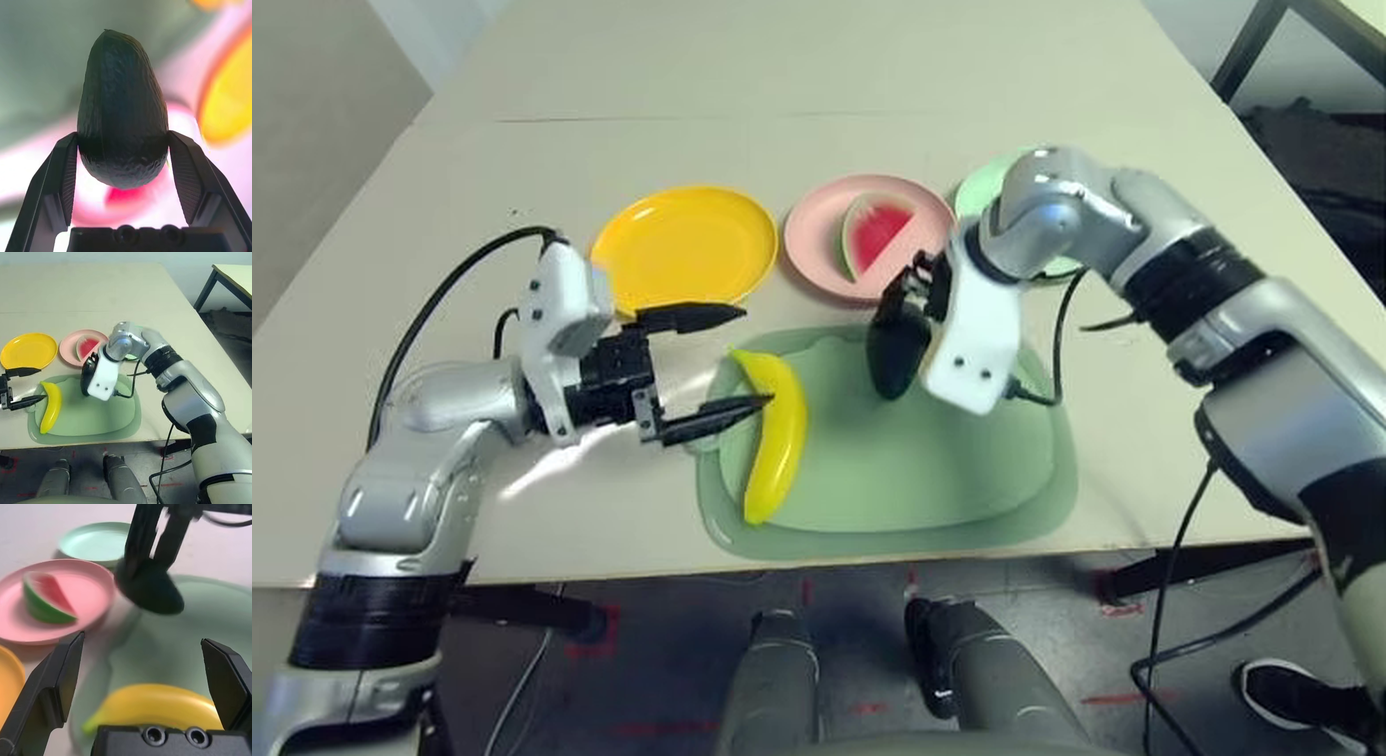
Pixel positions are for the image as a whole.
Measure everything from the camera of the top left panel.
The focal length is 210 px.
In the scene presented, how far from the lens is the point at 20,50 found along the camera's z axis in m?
0.145

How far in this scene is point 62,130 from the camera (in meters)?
0.197

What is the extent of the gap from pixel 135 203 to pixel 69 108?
187 mm

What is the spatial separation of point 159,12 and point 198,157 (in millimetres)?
150

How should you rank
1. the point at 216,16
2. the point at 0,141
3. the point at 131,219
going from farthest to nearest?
1. the point at 131,219
2. the point at 216,16
3. the point at 0,141

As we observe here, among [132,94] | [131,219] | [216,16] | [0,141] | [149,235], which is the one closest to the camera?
[149,235]

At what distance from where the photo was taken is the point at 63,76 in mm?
172

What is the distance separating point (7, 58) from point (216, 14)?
212mm

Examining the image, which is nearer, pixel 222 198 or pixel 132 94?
pixel 222 198

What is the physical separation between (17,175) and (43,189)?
14.1 cm

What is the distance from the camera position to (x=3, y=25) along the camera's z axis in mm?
133

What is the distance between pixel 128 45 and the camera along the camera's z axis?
0.110 meters

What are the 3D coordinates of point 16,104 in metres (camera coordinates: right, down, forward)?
(-0.091, -0.018, 0.163)

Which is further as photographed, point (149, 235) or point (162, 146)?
point (162, 146)

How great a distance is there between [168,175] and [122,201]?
78 mm

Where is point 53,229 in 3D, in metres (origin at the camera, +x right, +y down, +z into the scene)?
(-0.029, 0.042, 0.082)

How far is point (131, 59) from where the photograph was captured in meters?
0.109

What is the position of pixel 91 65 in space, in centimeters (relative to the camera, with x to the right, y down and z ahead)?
(-1.9, -3.3, 11.2)

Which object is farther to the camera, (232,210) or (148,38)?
(148,38)

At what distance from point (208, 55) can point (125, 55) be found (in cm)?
18.1

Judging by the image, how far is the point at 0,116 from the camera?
16.0 cm

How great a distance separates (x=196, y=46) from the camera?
237 millimetres

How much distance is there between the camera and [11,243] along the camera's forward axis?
0.194 ft
